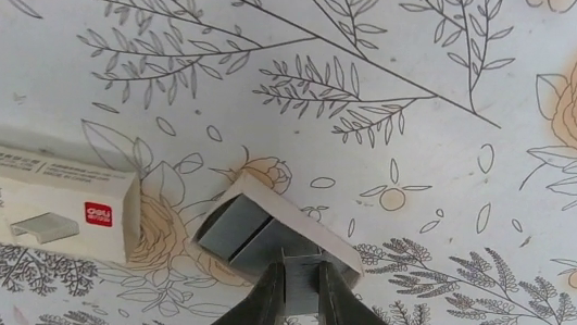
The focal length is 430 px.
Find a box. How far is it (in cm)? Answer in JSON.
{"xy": [22, 198], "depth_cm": 13.0}
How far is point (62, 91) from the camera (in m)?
0.130
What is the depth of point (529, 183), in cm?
14.6
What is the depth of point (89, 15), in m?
0.118
